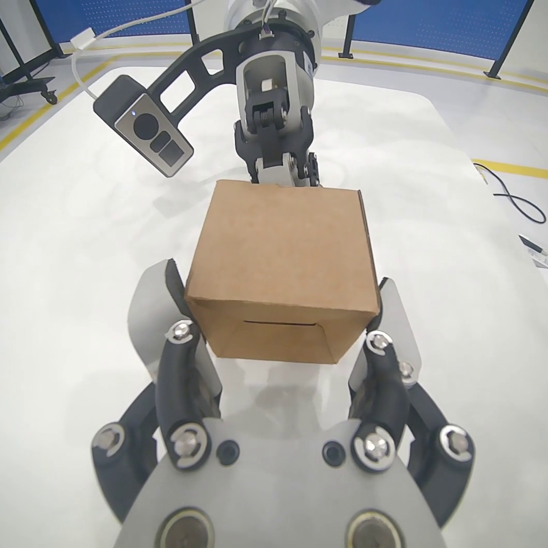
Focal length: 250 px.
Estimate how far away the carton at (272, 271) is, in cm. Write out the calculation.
Actual size ≈ 7.9 cm
Edges: (191, 267), (376, 278)
Size in pixels = √((376 - 191)² + (278 - 267)²) = 185 px
Depth = focal length · actual size / size in pixels = 250 · 7.9 / 185 = 10.7 cm
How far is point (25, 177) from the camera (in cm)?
25.3
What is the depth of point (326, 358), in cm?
15.4
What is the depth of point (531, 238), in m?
1.08
